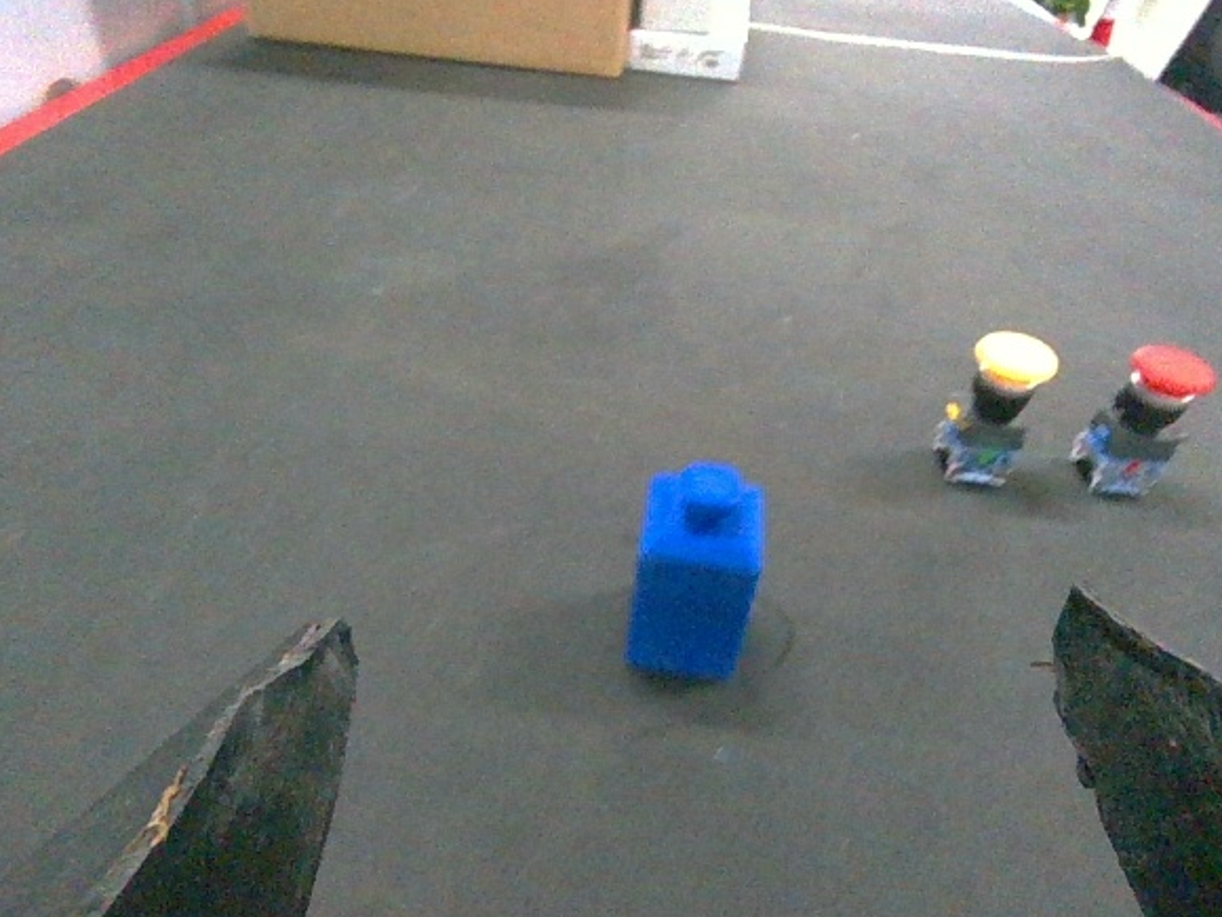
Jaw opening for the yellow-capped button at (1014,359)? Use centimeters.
3.9 cm
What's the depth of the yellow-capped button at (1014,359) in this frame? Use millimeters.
426 mm
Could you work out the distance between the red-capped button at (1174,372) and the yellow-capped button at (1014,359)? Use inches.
3.2 in
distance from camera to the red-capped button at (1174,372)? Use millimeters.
427 mm
